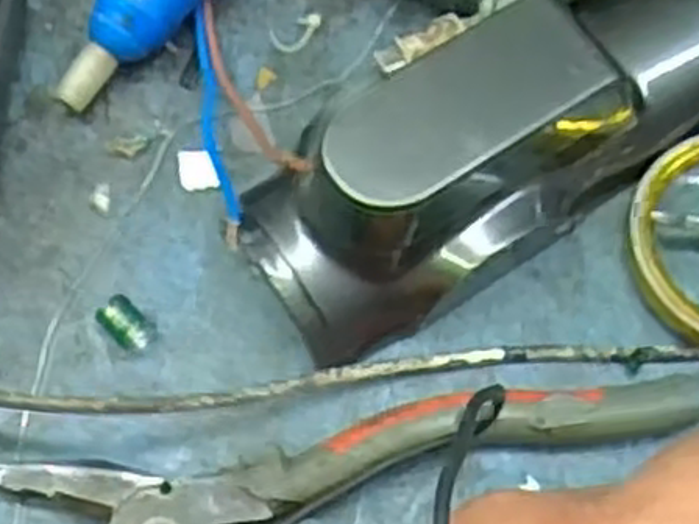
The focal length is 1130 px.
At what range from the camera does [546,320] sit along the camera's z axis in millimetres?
324

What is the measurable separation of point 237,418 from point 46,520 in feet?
0.19

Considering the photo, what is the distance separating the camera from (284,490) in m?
0.29

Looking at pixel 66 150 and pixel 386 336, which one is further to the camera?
pixel 66 150

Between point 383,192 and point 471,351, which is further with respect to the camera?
point 471,351

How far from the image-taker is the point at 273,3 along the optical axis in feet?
1.19

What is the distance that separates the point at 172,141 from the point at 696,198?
15.8cm

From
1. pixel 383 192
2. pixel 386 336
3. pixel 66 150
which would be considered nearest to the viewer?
pixel 383 192

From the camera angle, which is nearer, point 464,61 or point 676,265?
point 464,61

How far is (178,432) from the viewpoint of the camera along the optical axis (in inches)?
12.51

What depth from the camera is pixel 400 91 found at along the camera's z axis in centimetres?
28.8

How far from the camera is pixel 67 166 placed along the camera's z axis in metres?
0.34

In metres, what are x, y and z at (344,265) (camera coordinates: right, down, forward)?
(-0.001, 0.001, 0.301)

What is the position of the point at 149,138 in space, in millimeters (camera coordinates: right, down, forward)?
(-60, -37, 343)

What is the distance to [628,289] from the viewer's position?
12.83 inches

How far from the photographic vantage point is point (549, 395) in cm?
30.1

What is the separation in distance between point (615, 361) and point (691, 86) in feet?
0.28

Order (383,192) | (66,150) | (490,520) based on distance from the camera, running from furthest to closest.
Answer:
(66,150) > (383,192) > (490,520)

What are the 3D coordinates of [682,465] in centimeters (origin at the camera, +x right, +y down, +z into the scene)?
(6.5, 4.0, 21.6)

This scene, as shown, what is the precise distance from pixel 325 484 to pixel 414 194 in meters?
0.08

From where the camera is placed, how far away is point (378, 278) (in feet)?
0.99

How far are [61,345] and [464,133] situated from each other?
0.13 m

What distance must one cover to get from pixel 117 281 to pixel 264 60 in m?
0.09
